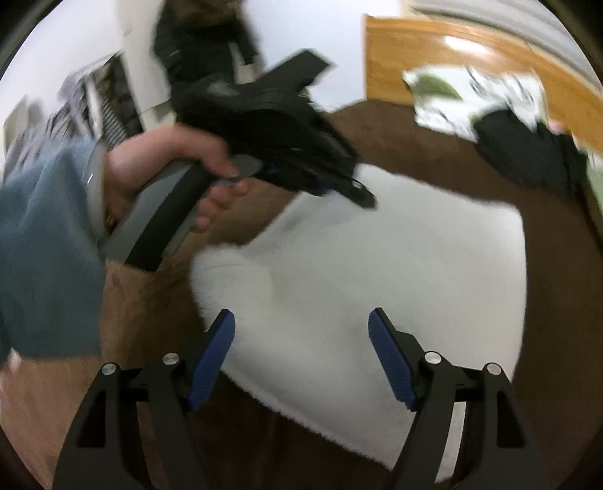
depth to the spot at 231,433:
5.7 inches
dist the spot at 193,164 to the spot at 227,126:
1.3 inches
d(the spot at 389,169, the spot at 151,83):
51.1 inches
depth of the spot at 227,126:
4.7 inches
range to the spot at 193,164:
5.1 inches
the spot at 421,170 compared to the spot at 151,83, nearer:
The spot at 421,170
